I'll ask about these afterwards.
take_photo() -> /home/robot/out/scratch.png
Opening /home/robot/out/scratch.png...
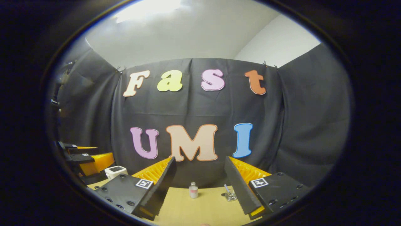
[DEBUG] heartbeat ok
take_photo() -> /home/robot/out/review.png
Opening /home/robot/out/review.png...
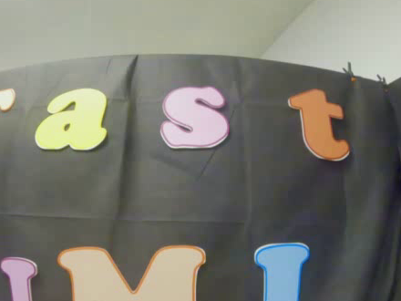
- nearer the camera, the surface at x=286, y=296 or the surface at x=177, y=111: The surface at x=286, y=296
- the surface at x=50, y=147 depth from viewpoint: 771 mm
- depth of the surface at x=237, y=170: 792 mm
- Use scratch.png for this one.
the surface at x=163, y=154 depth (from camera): 691 mm
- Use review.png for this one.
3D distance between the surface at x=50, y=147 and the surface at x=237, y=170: 528 mm
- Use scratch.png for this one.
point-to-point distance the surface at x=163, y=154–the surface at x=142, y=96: 572 mm
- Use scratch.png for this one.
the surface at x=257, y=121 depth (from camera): 726 mm
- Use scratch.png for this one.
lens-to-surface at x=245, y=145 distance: 694 mm
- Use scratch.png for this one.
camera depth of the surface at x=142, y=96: 758 mm
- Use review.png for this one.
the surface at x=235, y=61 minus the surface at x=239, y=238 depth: 291 mm
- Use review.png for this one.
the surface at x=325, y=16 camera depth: 1905 mm
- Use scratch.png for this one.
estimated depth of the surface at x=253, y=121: 724 mm
